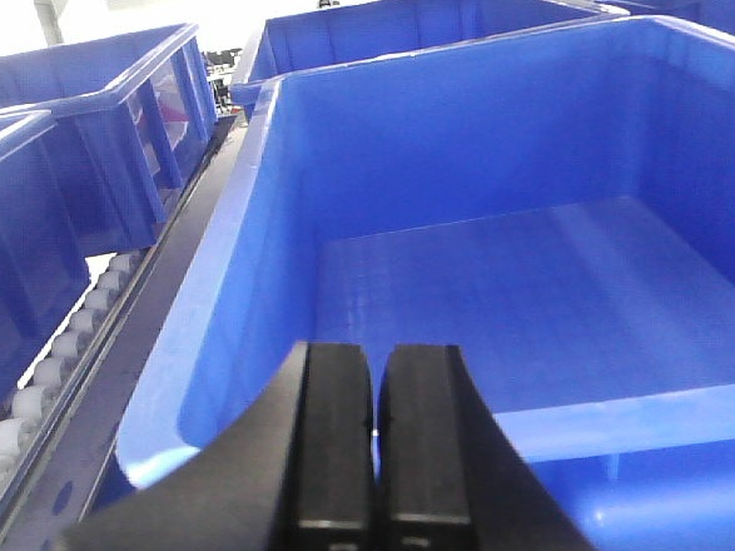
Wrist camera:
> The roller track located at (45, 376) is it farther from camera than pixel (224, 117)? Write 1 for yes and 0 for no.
0
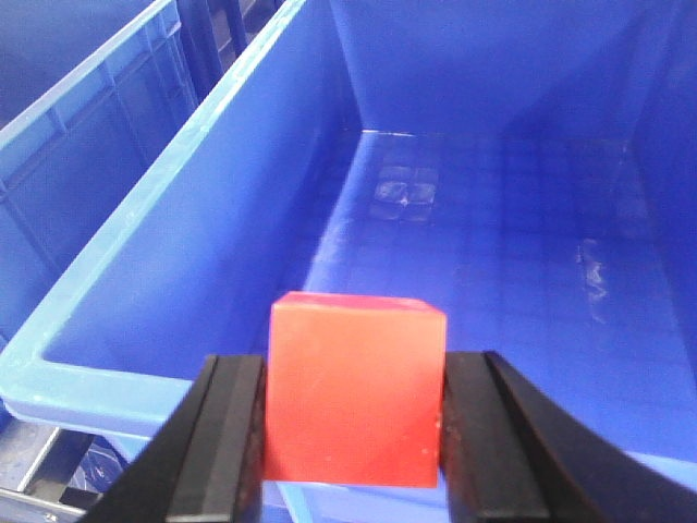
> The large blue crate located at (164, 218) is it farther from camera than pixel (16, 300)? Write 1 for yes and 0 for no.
0
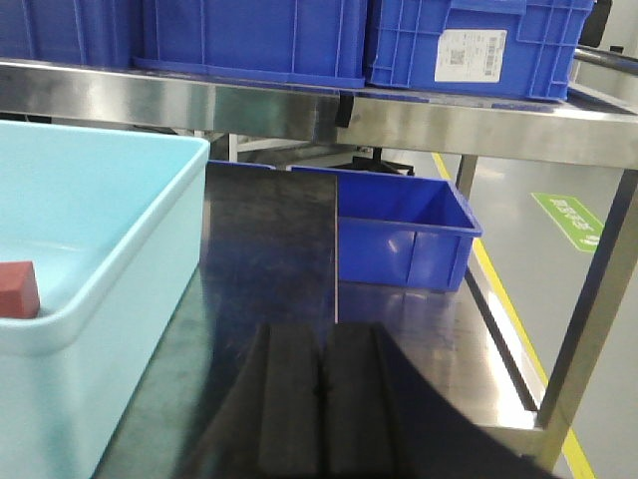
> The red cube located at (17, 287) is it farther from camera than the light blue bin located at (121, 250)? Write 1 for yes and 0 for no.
1
